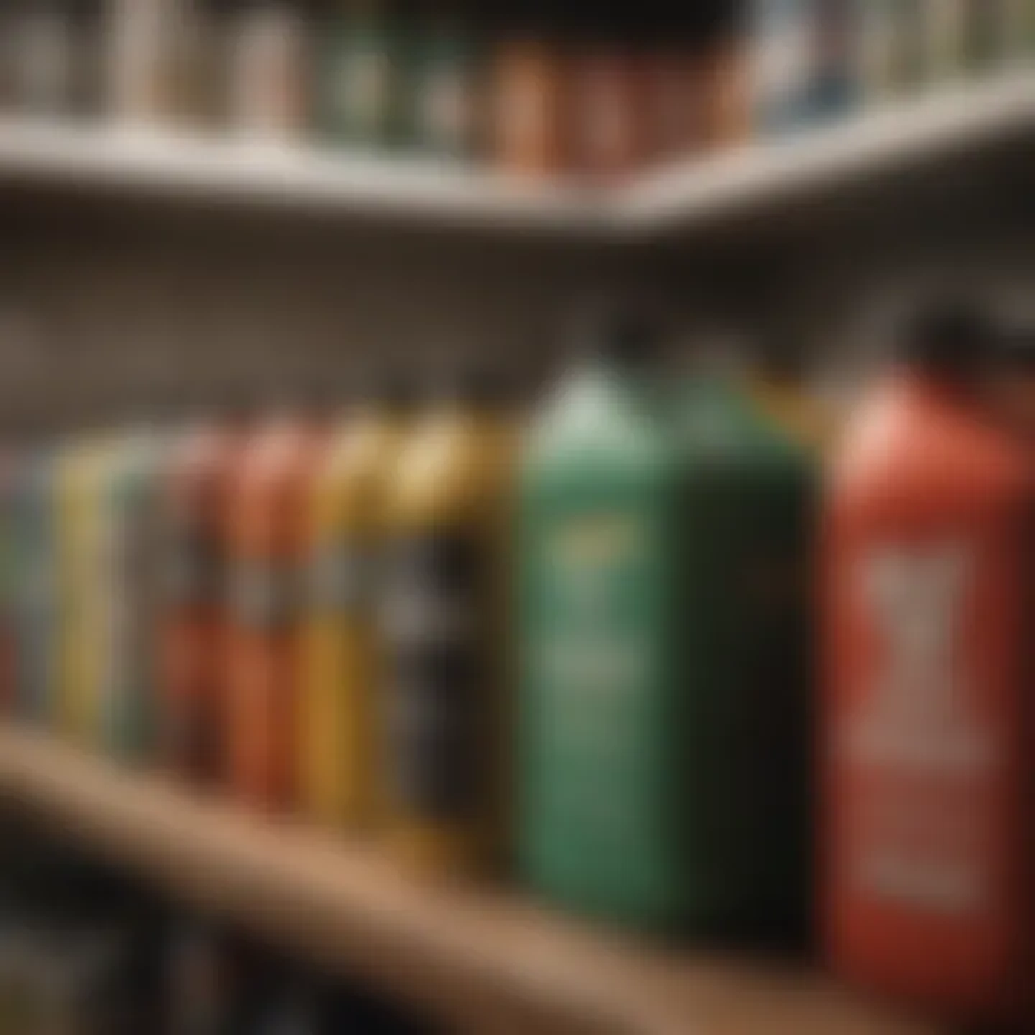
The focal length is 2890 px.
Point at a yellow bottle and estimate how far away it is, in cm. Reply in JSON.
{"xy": [450, 637], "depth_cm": 129.7}
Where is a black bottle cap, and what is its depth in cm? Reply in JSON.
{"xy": [949, 338], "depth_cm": 108.4}
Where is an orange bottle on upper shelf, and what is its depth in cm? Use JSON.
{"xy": [930, 689], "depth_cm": 103.6}
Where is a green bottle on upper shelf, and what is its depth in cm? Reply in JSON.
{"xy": [666, 651], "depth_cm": 114.9}
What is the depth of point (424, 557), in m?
1.303
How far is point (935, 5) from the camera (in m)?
1.708
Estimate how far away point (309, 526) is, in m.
1.478
